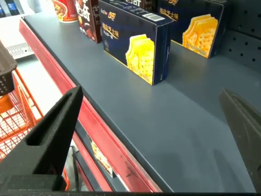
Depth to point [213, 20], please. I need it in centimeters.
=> 32.1 cm
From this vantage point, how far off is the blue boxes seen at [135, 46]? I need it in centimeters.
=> 30.1 cm
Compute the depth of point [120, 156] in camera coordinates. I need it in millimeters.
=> 226 mm
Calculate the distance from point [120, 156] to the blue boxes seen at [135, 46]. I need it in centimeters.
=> 17.9 cm
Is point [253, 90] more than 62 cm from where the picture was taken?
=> No
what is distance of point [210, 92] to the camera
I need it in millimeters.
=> 286 mm
